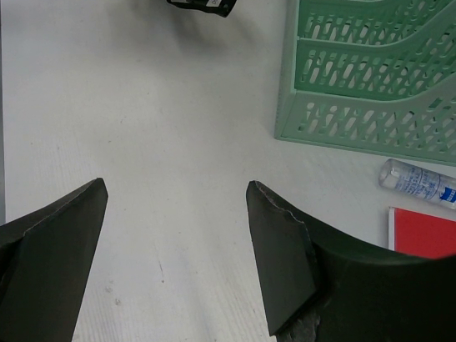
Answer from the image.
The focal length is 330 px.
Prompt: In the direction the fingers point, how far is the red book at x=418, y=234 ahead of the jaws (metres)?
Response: Estimated 0.060 m.

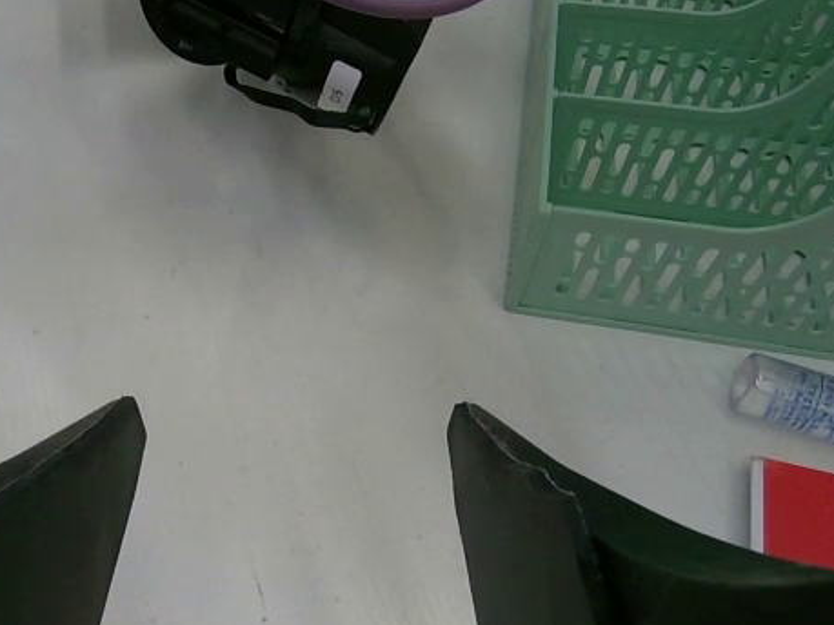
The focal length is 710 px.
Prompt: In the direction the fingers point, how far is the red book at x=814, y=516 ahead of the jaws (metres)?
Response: Estimated 0.063 m.

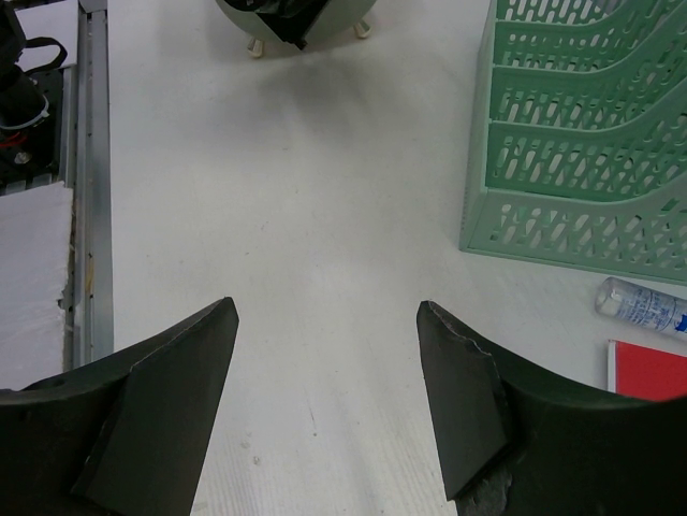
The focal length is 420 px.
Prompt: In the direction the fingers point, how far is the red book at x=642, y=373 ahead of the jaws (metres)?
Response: Estimated 0.057 m.

